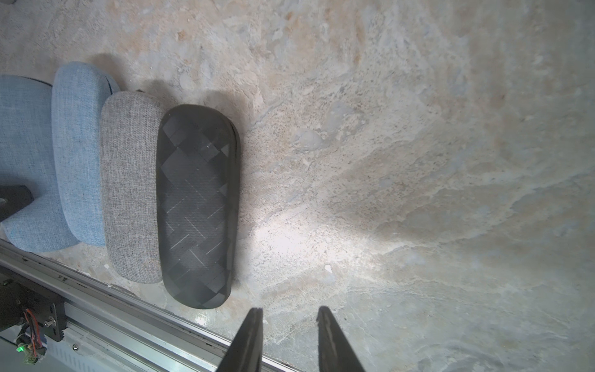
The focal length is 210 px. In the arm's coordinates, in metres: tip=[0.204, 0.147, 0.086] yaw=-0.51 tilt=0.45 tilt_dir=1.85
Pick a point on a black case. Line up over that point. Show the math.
Black case: at (197, 140)
Going straight down, the gripper lands at: (321, 248)
Error right in the image ≈ -0.085 m
Error up in the image ≈ 0.078 m
Image right, in the arm's axes = (cos(yaw), sin(yaw)) = (cos(-0.51), sin(-0.51)) = (0.873, -0.488)
Image up, in the arm's axes = (-sin(yaw), cos(yaw)) = (0.488, 0.873)
Move = error right × image right + error up × image up = -0.085 × (0.873, -0.488) + 0.078 × (0.488, 0.873) = (-0.036, 0.110) m
Target = tip + move = (0.204, 0.147) + (-0.036, 0.110) = (0.168, 0.257) m
Distance to move = √((-0.036)² + 0.110²) = 0.116 m
Lined up to begin with (within 0.02 m)? 0.116 ≥ 0.02, so no
